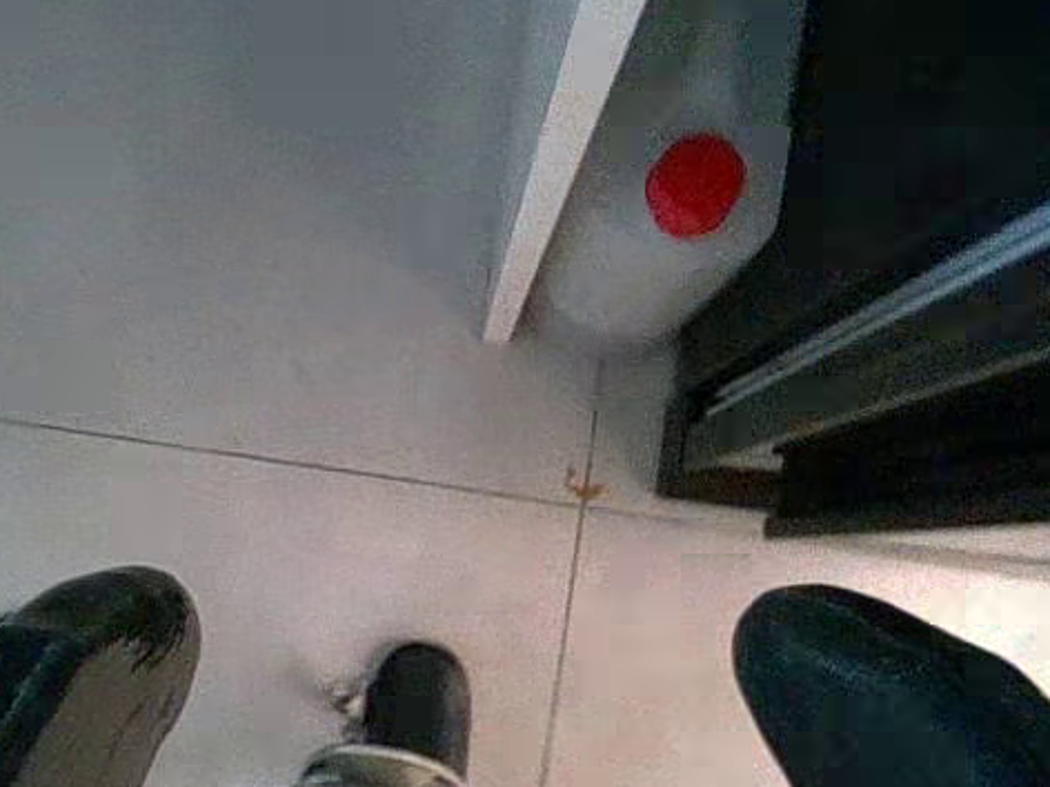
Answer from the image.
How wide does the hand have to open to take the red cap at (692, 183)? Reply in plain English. I'd put it at 0.042m.
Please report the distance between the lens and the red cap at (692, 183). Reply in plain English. 0.423m from the camera.
